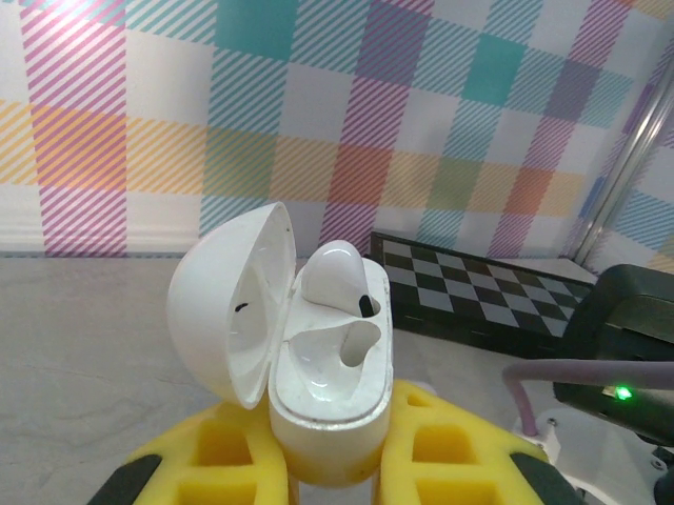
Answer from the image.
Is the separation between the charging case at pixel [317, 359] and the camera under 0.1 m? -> yes
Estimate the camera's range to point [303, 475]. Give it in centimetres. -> The depth is 6.4 cm.
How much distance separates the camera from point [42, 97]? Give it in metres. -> Somewhere near 0.418 m.
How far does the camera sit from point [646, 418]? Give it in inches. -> Roughly 6.6 in.
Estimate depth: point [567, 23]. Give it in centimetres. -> Somewhere near 61.0 cm.
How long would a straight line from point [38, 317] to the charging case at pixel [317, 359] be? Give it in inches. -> approx 16.6 in
